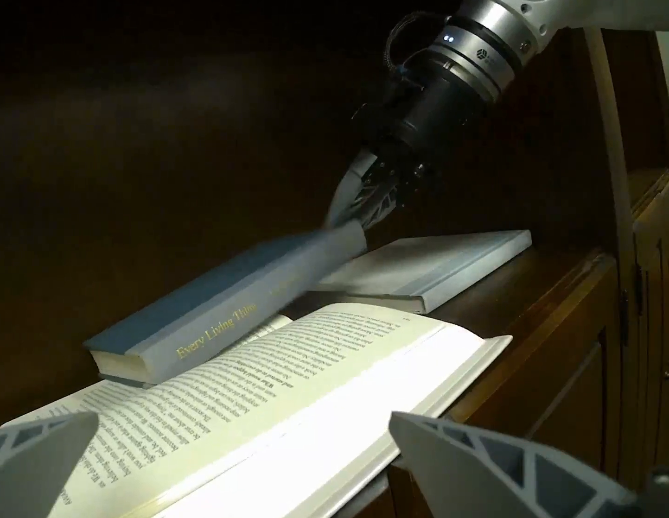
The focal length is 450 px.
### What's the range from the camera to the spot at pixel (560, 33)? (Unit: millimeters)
It's 492 mm away.

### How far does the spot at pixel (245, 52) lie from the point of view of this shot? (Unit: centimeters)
About 54.3 cm from the camera.

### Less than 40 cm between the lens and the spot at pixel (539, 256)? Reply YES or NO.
NO

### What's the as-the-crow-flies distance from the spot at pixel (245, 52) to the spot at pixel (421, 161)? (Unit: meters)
Approximately 0.283 m.

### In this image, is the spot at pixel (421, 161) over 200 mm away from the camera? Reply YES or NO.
YES

